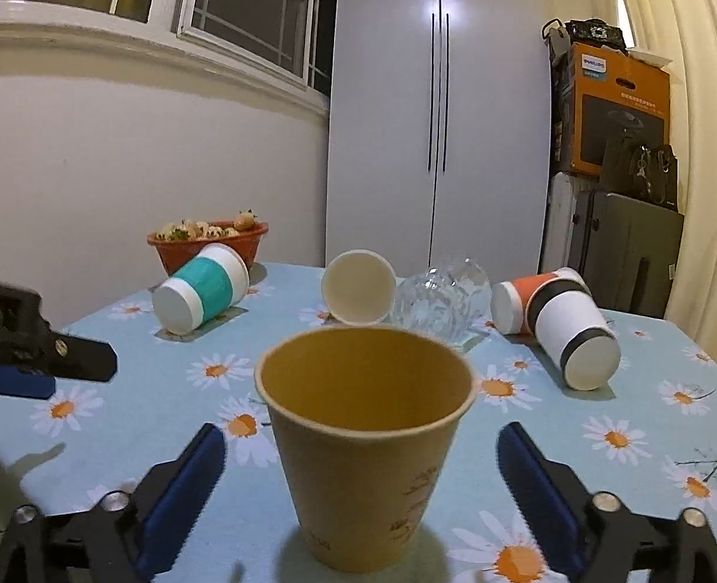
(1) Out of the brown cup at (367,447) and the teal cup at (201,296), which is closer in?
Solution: The brown cup
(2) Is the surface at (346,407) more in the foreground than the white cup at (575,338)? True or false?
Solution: True
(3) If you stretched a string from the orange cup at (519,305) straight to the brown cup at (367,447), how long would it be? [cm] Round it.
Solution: 30cm
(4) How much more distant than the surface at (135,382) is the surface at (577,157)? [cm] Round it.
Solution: 86cm
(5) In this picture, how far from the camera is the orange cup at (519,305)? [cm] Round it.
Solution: 33cm
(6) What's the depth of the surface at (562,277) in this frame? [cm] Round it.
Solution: 34cm
